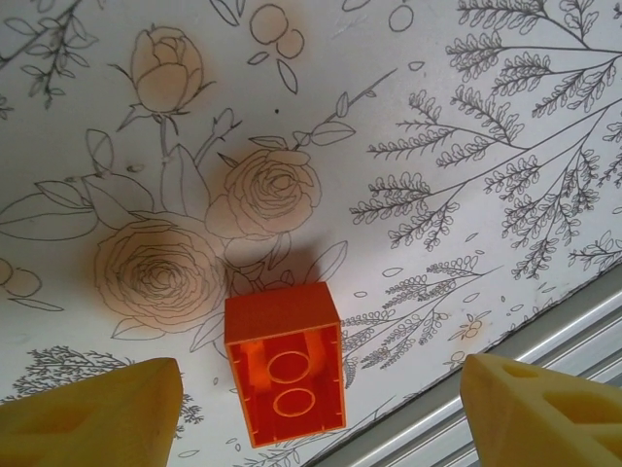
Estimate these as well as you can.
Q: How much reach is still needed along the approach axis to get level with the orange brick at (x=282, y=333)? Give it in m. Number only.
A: 0.010
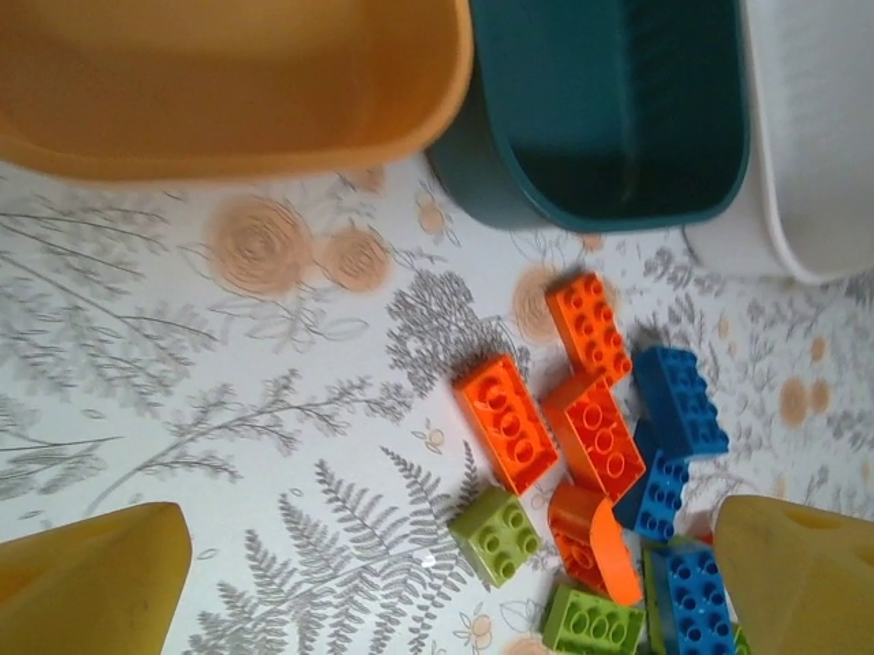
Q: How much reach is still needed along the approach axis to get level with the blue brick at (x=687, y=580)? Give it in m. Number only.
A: 0.131
